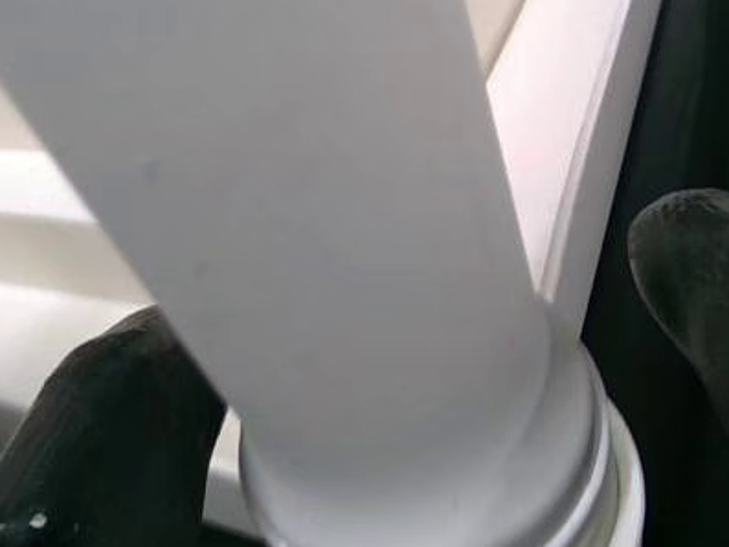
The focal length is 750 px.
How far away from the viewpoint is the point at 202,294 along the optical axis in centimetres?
6.0

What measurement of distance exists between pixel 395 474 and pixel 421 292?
19 millimetres

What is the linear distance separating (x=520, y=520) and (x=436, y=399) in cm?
1.7

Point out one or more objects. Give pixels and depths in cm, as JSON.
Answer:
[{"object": "leg", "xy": [294, 155], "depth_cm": 5.6}]

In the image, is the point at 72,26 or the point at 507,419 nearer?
the point at 72,26

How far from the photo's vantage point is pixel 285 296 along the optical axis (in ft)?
0.200

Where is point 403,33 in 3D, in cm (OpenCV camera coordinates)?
(0.3, -1.8, 5.6)

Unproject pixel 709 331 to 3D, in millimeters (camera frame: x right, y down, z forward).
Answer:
(36, 6, 78)

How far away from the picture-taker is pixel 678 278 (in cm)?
8.4

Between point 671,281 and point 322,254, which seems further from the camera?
point 671,281

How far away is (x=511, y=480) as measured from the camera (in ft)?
0.242

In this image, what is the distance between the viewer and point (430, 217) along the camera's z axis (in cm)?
6.2

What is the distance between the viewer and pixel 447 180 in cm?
6.2

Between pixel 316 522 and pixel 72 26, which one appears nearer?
pixel 72 26

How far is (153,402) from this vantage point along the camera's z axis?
7.2cm

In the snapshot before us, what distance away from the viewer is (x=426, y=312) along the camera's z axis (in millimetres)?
65
